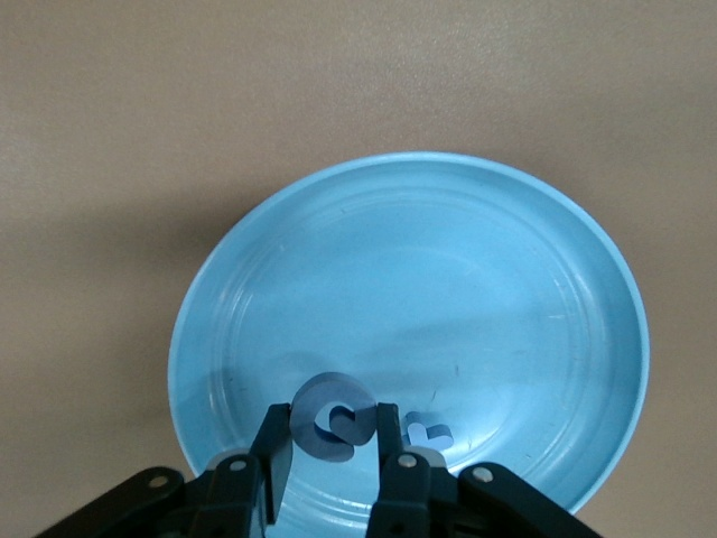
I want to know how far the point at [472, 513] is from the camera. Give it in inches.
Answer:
About 4.0 inches.
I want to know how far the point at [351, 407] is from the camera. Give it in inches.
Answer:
About 5.9 inches.
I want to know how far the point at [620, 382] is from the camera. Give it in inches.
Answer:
About 7.2 inches.
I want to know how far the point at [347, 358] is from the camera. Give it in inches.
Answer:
About 7.6 inches.
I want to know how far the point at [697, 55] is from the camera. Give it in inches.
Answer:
About 6.7 inches.
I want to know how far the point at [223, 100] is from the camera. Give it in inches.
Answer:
About 6.6 inches.
